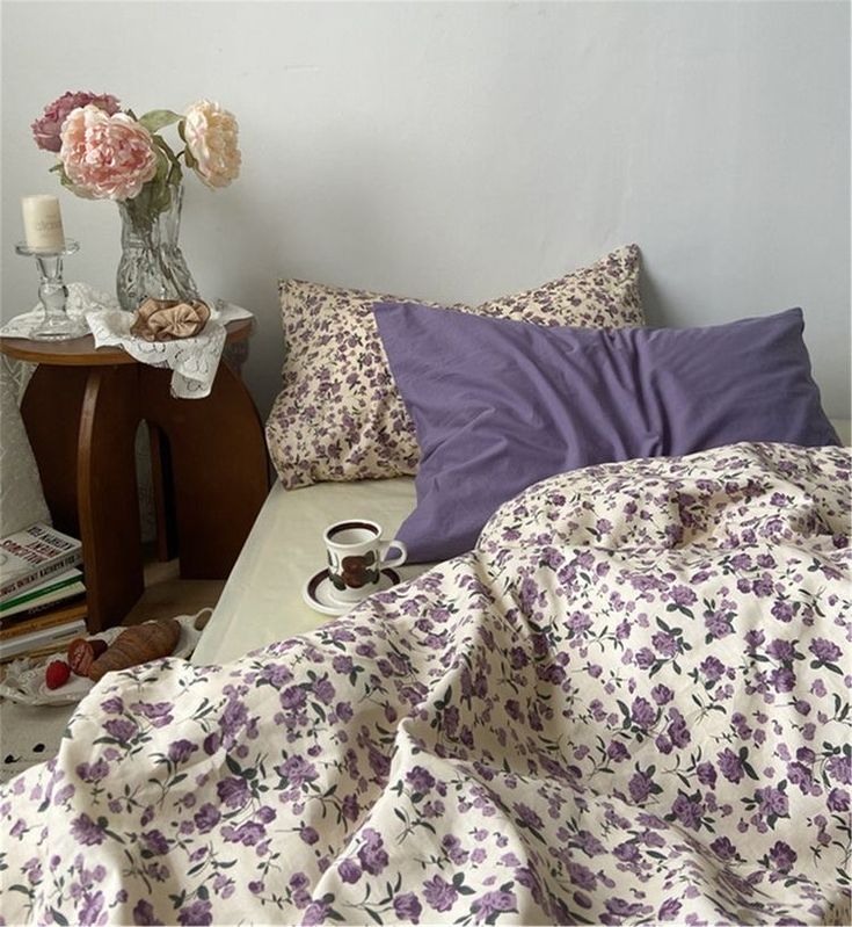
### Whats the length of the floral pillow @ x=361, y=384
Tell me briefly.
0.65 meters.

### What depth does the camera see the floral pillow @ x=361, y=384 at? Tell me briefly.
Its depth is about 2.57 meters.

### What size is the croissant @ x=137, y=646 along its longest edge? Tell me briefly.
Roughly 0.16 meters at its longest.

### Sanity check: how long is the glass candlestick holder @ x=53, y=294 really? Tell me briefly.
Roughly 0.15 meters.

